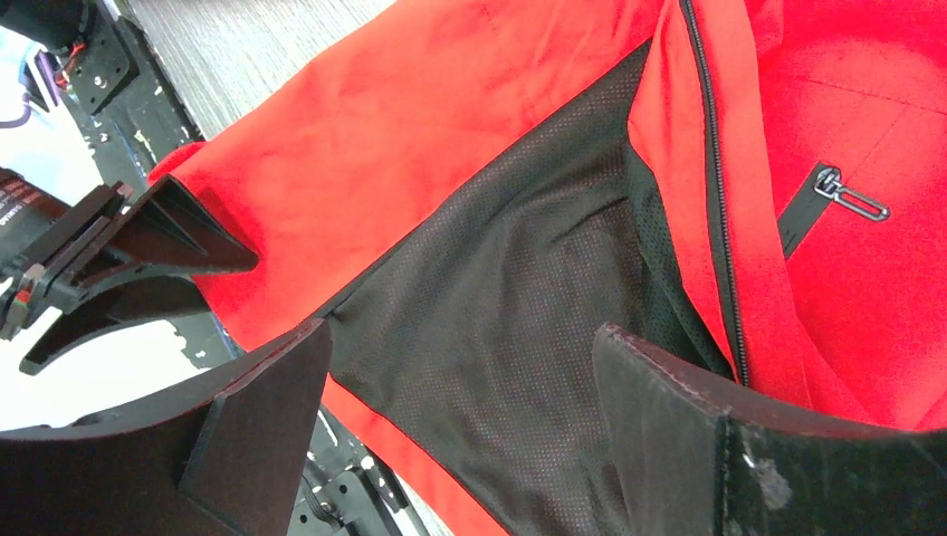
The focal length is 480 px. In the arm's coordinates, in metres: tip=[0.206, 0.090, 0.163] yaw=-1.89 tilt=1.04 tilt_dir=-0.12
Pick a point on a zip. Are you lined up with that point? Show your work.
Zip: at (718, 229)
Going straight down, the gripper lands at: (541, 335)
Offset right in the image ~ 0.086 m
Offset up in the image ~ 0.040 m
Image right, in the arm's axes = (cos(yaw), sin(yaw)) = (cos(-1.89), sin(-1.89)) = (-0.314, -0.949)
Image up, in the arm's axes = (-sin(yaw), cos(yaw)) = (0.949, -0.314)
Move = offset right * image right + offset up * image up = 0.086 * (-0.314, -0.949) + 0.040 * (0.949, -0.314) = (0.011, -0.094) m
New position = tip + move = (0.206, 0.090) + (0.011, -0.094) = (0.217, -0.004) m
Distance to move = sqrt(0.011**2 + (-0.094)**2) = 0.095 m
Lined up (within 0.02 m)? 0.095 >= 0.02, so no
